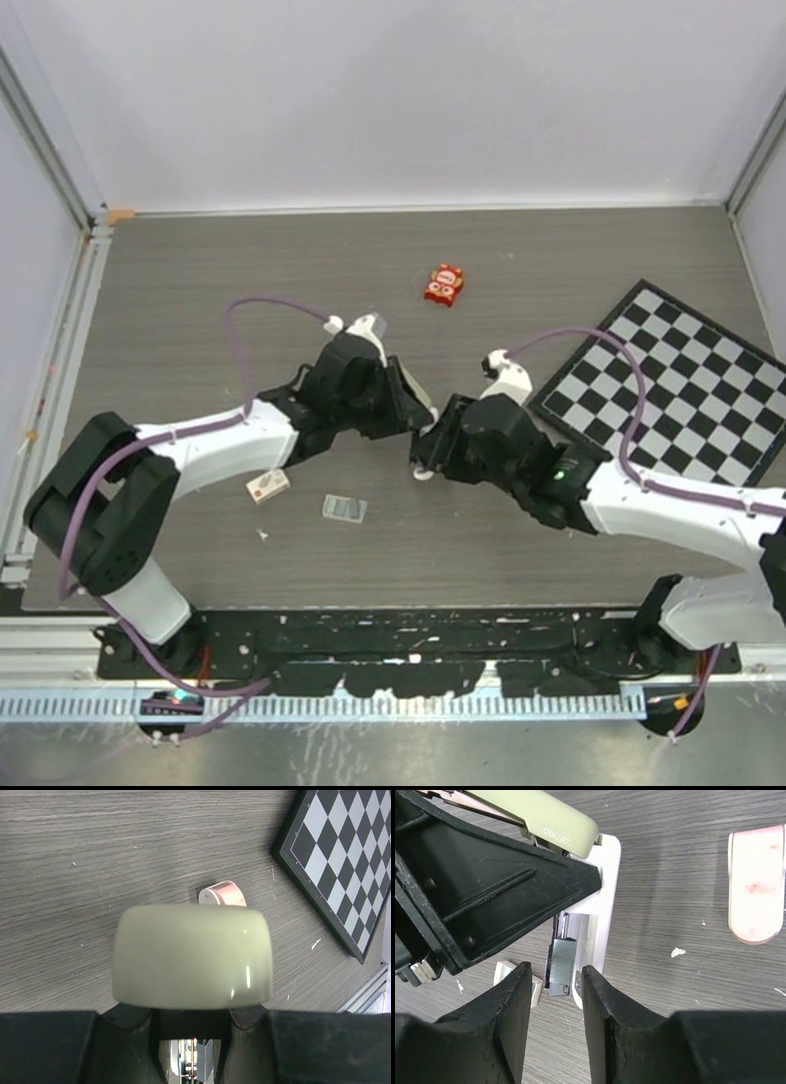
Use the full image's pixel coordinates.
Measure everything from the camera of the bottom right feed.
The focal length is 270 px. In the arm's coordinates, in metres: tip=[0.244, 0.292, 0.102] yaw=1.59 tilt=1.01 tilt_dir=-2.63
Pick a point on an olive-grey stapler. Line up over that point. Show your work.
Olive-grey stapler: at (539, 812)
Going straight down, the gripper lands at: (559, 970)
Error right in the picture ≈ 0.009 m (as if seen from straight overhead; perspective puts the point's pixel left of the landing spot)
Error up in the picture ≈ 0.077 m
Picture right, in the arm's axes = (cos(yaw), sin(yaw)) = (cos(1.59), sin(1.59)) = (-0.019, 1.000)
Picture up, in the arm's axes = (-sin(yaw), cos(yaw)) = (-1.000, -0.019)
Move = error right · picture right + error up · picture up = 0.009 · (-0.019, 1.000) + 0.077 · (-1.000, -0.019) = (-0.077, 0.008) m
New position = tip + move = (0.244, 0.292) + (-0.077, 0.008) = (0.167, 0.300) m
Distance to move = √((-0.077)² + 0.008²) = 0.077 m
Lined up before moving (within 0.02 m)? 0.077 ≥ 0.02, so no
